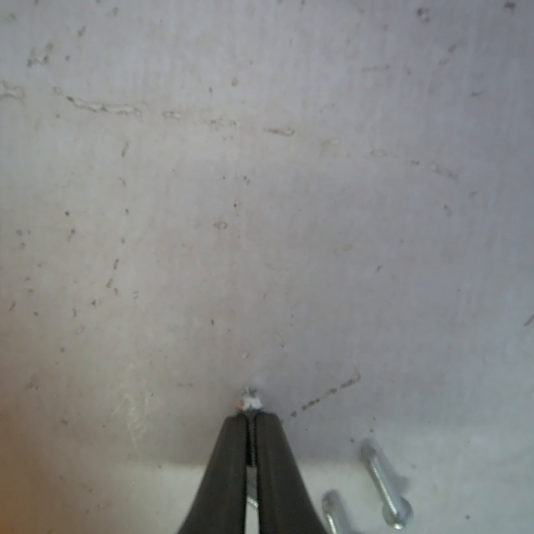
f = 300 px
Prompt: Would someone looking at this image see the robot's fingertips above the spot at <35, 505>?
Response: yes

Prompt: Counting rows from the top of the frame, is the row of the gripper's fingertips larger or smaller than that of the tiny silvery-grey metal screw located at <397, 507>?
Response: smaller

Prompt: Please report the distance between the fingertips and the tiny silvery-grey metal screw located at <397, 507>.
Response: 61 mm

